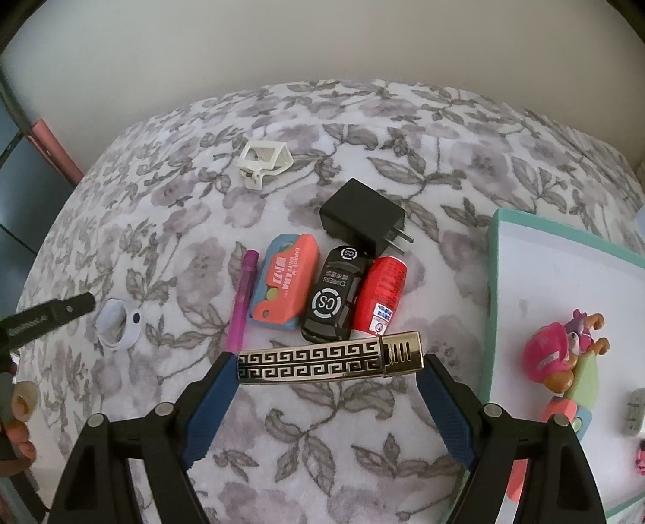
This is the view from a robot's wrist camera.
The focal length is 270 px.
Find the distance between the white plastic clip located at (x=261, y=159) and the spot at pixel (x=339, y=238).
Around 123 mm
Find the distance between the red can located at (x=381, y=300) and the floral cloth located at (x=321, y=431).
Around 92 mm
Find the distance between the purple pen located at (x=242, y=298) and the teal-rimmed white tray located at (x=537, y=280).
Around 225 mm
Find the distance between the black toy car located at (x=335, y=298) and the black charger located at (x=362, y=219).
Around 61 mm
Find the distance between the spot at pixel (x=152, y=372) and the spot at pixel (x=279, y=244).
Around 160 mm
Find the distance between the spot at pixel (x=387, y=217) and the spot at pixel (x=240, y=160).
Around 168 mm
